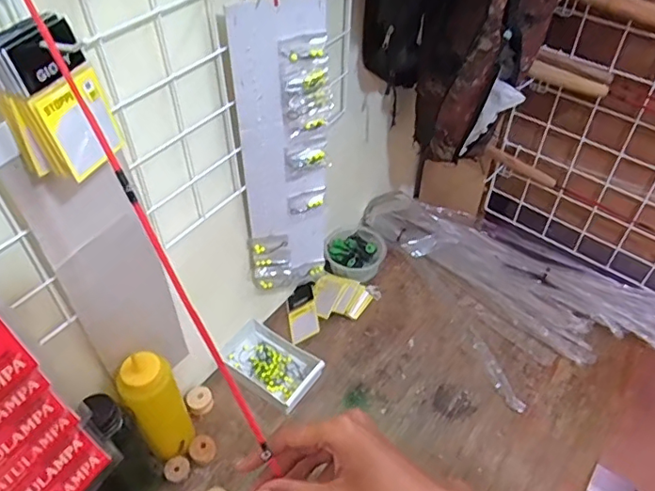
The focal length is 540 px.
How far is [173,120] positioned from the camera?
516mm

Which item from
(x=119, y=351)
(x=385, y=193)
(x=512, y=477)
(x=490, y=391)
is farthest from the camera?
(x=385, y=193)

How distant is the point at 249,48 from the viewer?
514 millimetres

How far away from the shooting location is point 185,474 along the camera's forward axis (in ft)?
2.23

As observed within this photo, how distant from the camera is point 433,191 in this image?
110.1cm

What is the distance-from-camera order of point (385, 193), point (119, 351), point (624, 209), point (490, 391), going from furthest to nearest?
1. point (385, 193)
2. point (624, 209)
3. point (490, 391)
4. point (119, 351)

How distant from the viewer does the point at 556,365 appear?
798 mm

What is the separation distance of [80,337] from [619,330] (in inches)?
29.31

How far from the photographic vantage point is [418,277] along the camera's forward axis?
90.7cm

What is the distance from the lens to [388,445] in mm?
400

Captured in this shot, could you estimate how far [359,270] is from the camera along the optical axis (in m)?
0.87

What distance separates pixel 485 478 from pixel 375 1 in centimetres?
60.3

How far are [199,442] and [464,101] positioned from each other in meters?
0.56

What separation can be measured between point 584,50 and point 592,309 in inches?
15.06

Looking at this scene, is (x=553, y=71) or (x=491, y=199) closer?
(x=553, y=71)

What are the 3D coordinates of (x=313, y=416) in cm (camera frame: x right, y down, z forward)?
(-1.9, 23.8, 75.6)

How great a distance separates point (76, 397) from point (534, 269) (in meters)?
0.67

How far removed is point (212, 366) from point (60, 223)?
0.39 meters

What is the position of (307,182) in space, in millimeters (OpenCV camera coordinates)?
(-24, -76, 650)

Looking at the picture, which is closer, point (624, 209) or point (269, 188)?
point (269, 188)

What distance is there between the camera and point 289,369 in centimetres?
79.2

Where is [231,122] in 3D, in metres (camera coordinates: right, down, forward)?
(-0.101, -0.129, 0.572)

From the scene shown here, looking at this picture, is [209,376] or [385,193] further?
[385,193]
